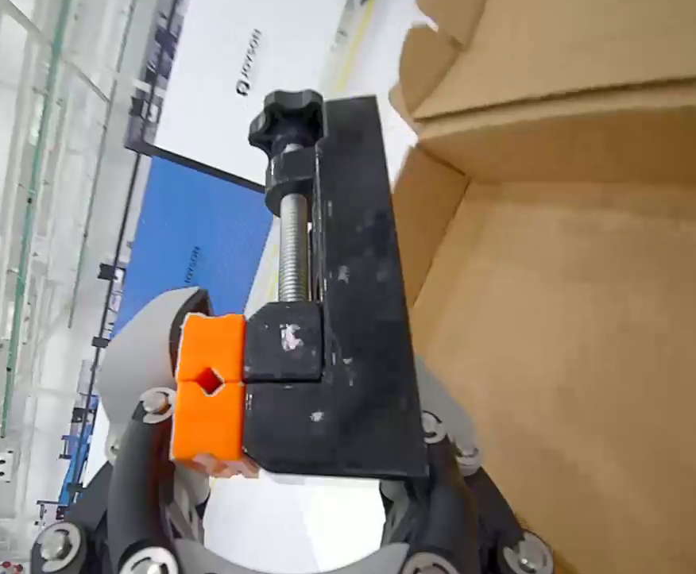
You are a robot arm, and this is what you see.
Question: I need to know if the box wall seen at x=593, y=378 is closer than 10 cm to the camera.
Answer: Nope.

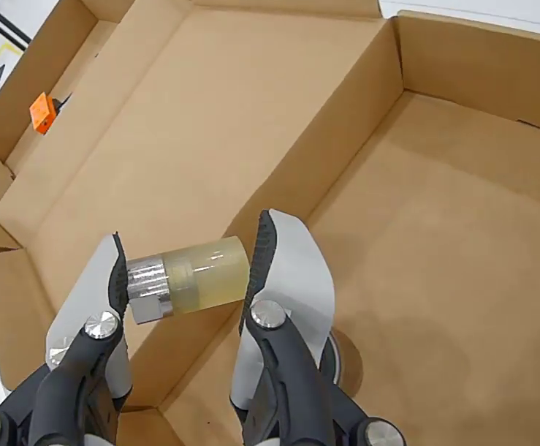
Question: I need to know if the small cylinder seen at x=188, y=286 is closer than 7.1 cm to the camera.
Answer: Nope.

